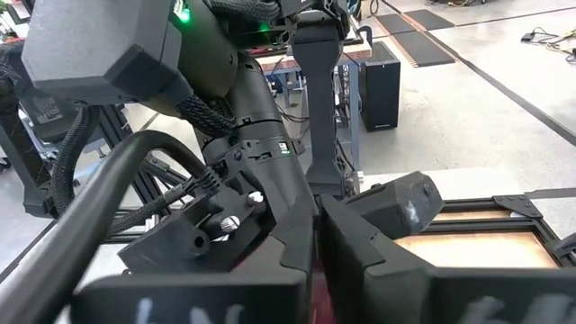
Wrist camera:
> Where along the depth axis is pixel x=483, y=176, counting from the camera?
0.657 metres, roughly.
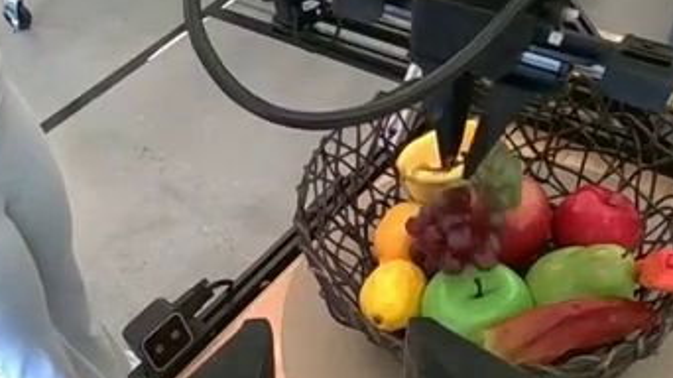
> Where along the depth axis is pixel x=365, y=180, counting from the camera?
0.601 metres, roughly.
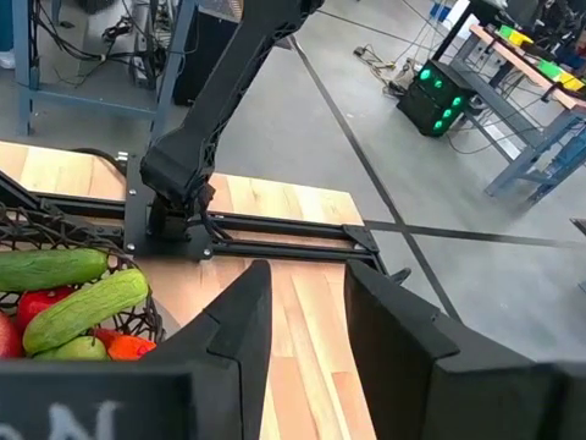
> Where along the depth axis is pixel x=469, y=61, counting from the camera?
3.846 metres, roughly.
